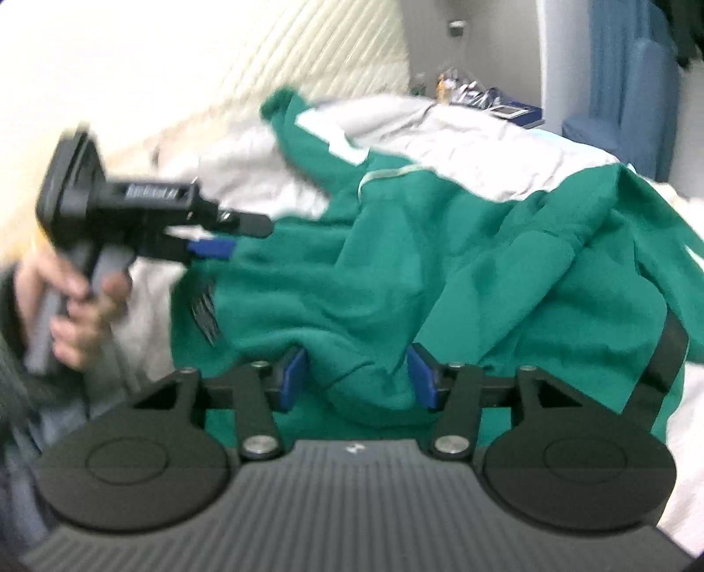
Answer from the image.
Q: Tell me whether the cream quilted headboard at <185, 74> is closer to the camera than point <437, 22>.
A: yes
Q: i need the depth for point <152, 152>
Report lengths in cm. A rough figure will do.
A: 82 centimetres
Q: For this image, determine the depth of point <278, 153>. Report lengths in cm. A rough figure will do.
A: 69 centimetres
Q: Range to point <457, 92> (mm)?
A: 1385 millimetres
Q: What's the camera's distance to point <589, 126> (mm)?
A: 1293 millimetres
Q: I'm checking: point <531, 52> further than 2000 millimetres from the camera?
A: no
